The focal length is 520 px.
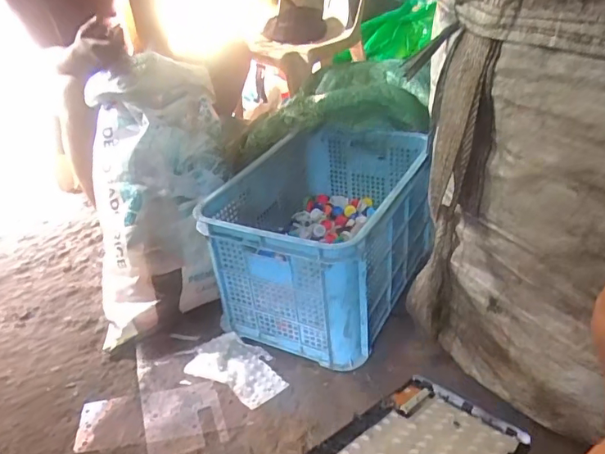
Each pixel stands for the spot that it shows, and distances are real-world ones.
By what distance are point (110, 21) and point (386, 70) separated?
74.2 cm

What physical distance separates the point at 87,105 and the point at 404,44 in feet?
3.761

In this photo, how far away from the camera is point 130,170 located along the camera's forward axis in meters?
1.074

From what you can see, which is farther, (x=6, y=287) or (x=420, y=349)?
(x=6, y=287)

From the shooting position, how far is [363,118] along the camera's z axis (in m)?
1.230

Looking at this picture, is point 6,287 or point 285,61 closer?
point 6,287

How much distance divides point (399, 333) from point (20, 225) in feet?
3.905

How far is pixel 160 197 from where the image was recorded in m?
1.090

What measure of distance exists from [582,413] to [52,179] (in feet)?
5.235

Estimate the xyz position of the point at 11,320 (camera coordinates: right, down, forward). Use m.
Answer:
(-0.687, 0.221, 1.206)

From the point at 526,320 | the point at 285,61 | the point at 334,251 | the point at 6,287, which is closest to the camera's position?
the point at 526,320

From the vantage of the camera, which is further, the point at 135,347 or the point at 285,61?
the point at 285,61

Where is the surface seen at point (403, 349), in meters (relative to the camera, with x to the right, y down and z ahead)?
(0.206, 0.251, 1.060)

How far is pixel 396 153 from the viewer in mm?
1247

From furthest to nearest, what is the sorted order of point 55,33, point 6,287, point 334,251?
point 6,287, point 55,33, point 334,251

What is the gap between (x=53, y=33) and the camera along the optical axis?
1201 millimetres

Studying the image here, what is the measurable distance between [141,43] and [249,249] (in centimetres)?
72.3

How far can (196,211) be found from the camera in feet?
3.248

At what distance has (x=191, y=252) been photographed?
1.113 meters

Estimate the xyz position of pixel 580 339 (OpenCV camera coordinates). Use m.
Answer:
(0.373, 0.151, 0.696)

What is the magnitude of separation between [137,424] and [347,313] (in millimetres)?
439

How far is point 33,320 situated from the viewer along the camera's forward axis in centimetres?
121.2

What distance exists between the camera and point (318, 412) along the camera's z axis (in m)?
0.960
